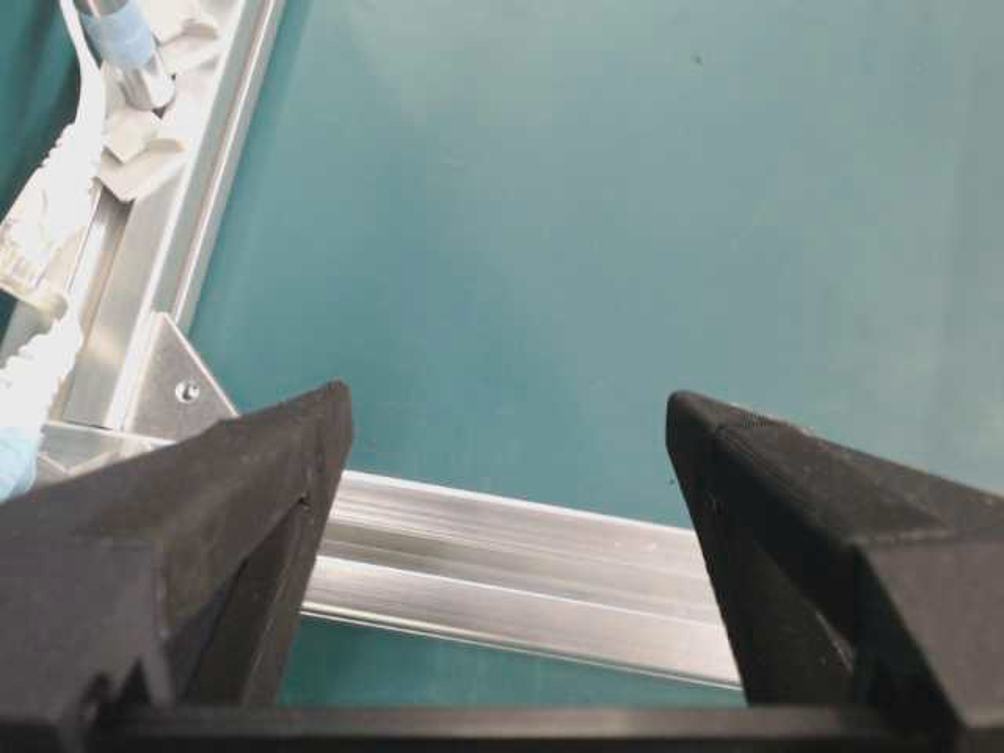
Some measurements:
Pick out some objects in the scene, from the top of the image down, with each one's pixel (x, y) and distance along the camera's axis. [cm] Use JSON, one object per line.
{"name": "metal rod", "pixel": [118, 29], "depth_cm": 21.0}
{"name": "white cable", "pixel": [54, 204], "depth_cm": 21.5}
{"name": "metal rod", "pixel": [407, 556], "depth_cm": 20.8}

